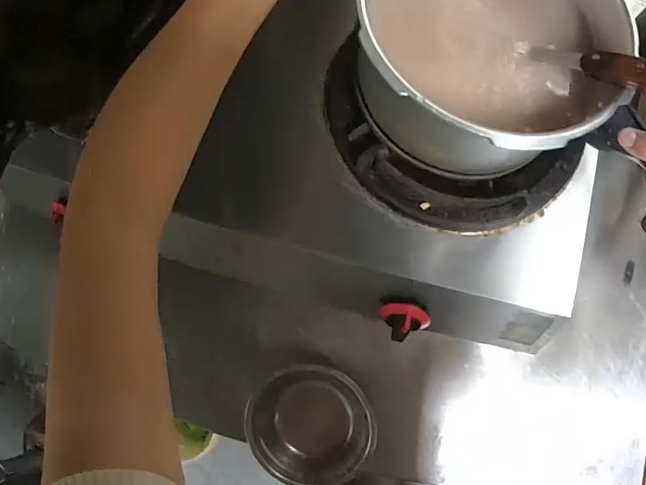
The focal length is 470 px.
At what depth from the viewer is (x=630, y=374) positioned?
0.549 metres

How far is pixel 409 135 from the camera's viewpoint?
411 millimetres

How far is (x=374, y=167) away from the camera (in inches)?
17.87

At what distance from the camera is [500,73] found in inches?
14.21

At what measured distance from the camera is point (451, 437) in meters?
0.590

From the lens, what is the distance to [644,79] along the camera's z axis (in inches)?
10.21
